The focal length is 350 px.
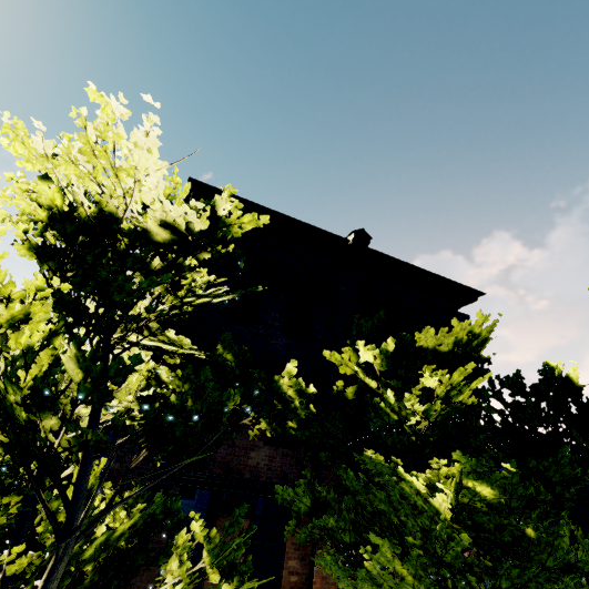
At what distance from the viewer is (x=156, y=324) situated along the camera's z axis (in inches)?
325

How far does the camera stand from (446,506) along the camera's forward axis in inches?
202

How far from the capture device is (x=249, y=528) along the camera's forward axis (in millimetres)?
4975

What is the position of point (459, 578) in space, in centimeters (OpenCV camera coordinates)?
(244, 418, 542)

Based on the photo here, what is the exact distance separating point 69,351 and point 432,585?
566cm

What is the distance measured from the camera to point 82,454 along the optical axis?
14.3 ft

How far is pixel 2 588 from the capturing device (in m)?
4.78

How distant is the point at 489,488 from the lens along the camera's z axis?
17.9 ft

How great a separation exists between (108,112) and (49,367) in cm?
300

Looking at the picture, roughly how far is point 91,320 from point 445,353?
6.64 meters

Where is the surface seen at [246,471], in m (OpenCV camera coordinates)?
(-1.19, 4.39, 9.02)

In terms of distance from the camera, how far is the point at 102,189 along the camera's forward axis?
417 cm

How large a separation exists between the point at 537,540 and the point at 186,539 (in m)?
5.22

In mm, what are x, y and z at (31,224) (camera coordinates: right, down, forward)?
(-3101, -831, 4156)

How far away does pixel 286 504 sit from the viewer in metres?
7.35

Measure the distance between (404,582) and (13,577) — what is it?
5.39 metres

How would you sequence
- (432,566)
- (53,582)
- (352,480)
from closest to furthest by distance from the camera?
1. (53,582)
2. (432,566)
3. (352,480)

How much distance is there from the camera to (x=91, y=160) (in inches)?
156

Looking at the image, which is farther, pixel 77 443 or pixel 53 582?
pixel 53 582

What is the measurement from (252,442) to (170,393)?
4.62 meters

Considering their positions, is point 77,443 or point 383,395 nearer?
point 77,443

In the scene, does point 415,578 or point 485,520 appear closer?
point 415,578

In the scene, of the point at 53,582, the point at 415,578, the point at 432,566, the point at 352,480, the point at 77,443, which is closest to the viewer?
the point at 77,443
